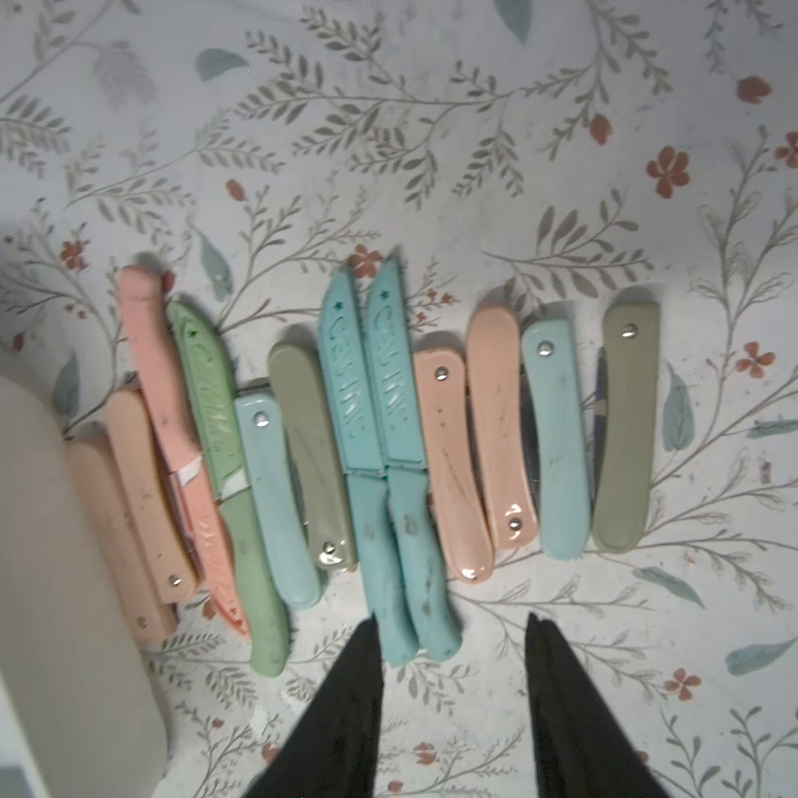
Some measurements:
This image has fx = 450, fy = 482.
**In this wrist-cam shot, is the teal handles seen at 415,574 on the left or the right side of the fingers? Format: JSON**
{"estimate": "left"}

